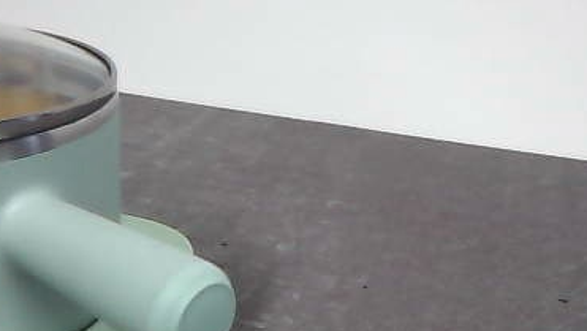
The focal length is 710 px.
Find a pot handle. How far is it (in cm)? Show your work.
Location: (149, 289)
Edges: (94, 313), (134, 232)
Size in the image = sqrt((134 - 94)^2 + (313 - 232)^2) = 90 px
Actual size ≈ 2.8 cm
Depth = focal length * actual size / size in the image = 710 * 2.8 / 90 = 22.1 cm
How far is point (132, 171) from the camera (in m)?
0.584
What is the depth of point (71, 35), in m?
0.758
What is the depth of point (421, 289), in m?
0.458
